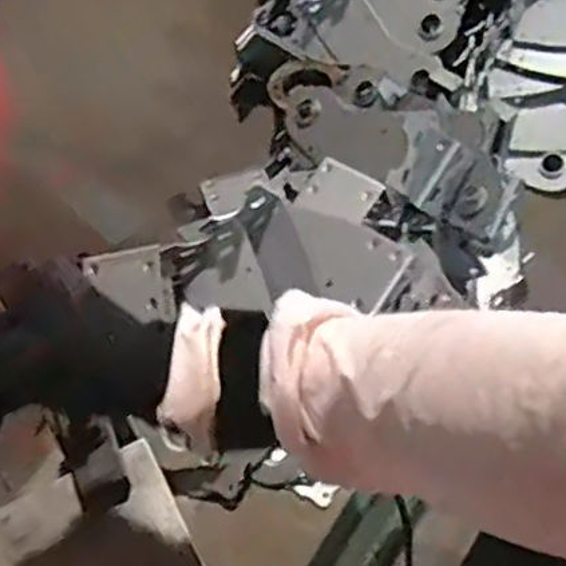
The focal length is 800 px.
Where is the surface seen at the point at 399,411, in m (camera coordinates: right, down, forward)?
(0.050, 0.056, 0.341)

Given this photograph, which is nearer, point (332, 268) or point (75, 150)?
point (332, 268)

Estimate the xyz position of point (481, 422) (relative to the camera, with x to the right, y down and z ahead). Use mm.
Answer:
(82, 58, 327)

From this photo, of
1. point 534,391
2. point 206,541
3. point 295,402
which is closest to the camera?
point 534,391

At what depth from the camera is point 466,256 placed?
2.478 feet

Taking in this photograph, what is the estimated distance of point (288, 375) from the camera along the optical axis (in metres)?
0.352

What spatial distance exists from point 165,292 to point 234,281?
53 millimetres

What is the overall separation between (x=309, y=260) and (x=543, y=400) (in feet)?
1.026

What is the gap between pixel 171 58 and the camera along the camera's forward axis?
90.3 cm

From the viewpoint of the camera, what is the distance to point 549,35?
2.653 feet

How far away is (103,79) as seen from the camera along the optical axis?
3.018ft

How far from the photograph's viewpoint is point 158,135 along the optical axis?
86.4 cm

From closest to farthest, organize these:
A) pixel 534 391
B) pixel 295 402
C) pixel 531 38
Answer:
pixel 534 391
pixel 295 402
pixel 531 38

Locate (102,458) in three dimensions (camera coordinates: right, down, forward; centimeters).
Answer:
(-11.3, 11.0, 50.0)

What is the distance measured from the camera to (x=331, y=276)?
60.5cm

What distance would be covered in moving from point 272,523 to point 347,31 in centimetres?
54.0

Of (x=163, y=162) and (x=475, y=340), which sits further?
(x=163, y=162)

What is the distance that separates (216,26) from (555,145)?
40.7 cm

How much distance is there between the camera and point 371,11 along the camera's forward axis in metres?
0.855

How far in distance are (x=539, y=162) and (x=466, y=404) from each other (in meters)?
0.537

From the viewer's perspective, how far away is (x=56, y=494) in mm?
496

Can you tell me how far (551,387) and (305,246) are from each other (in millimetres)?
320

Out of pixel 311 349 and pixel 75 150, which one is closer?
pixel 311 349
